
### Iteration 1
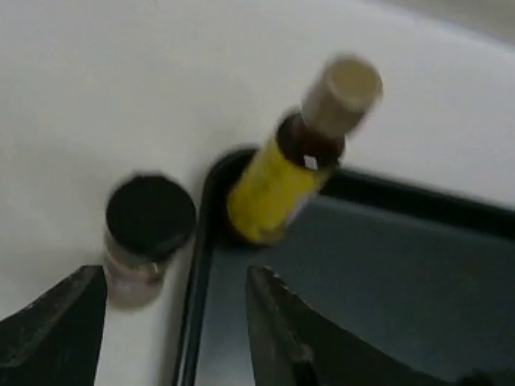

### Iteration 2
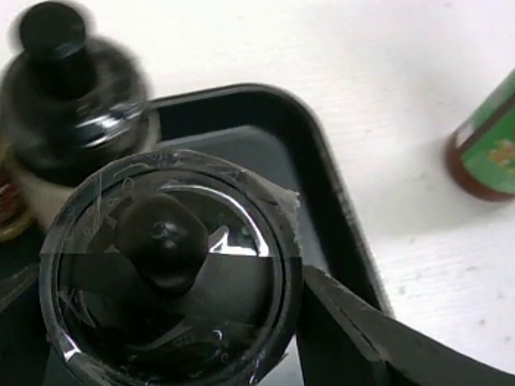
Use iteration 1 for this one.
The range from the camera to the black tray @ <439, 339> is 387 mm.
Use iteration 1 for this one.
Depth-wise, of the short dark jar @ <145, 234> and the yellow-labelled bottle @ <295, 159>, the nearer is the short dark jar.
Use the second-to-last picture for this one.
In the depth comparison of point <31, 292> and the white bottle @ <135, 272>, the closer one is the white bottle @ <135, 272>.
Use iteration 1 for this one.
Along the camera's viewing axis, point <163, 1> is 444 mm out.
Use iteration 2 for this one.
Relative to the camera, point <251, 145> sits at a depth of 334 mm.
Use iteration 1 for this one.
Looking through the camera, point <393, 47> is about 498 mm away.
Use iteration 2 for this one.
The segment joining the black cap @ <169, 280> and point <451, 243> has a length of 260 mm.
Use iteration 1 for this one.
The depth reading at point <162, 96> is 405 mm.
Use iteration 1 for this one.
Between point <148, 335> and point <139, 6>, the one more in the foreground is point <148, 335>.
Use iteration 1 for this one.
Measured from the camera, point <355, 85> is 253 mm away.
